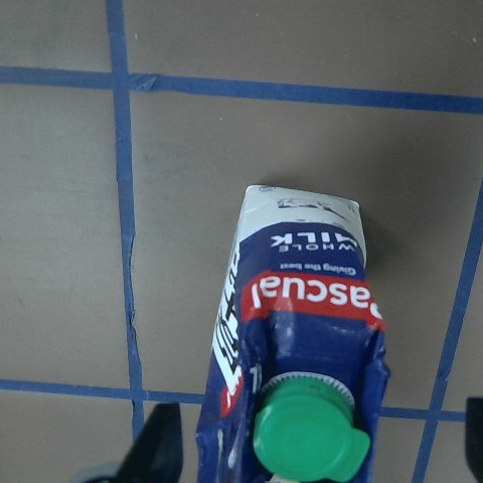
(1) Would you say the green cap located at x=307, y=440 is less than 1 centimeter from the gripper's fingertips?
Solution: No
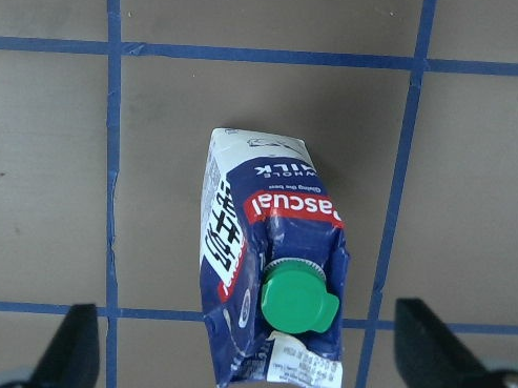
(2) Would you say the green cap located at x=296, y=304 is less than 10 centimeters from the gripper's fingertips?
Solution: Yes
